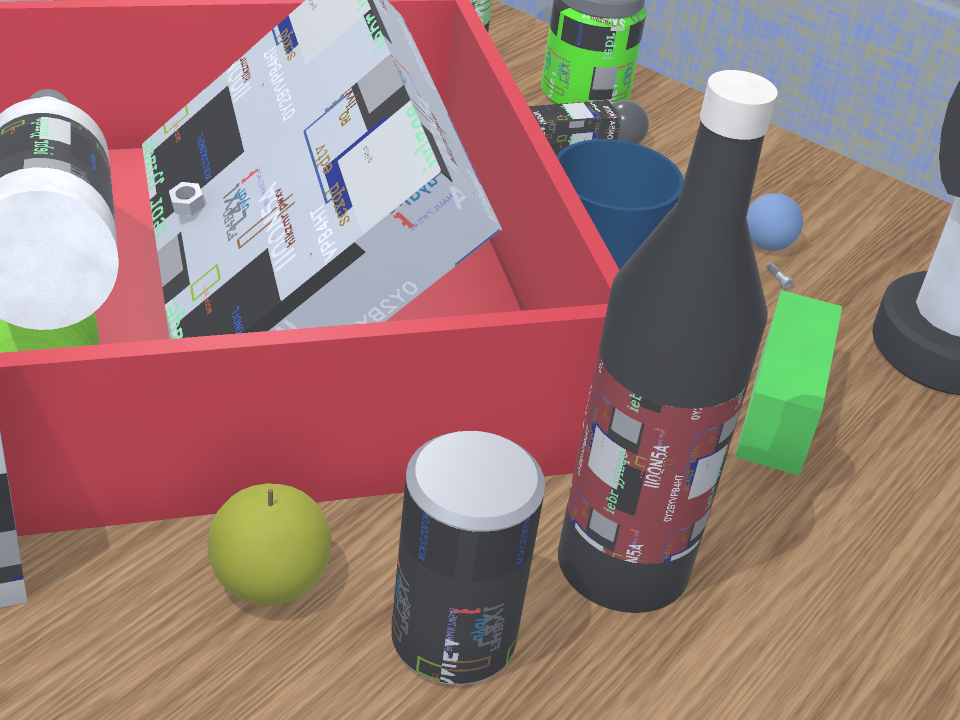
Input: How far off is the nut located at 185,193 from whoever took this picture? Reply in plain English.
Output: Relative to the camera, the nut located at 185,193 sits at a depth of 88.0cm.
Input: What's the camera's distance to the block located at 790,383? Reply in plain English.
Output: The camera is separated from the block located at 790,383 by 83.4cm.
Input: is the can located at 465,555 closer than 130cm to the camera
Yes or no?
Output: Yes
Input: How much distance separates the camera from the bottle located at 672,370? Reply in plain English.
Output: From the lens, the bottle located at 672,370 is about 64.3cm away.
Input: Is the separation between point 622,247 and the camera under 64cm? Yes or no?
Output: No
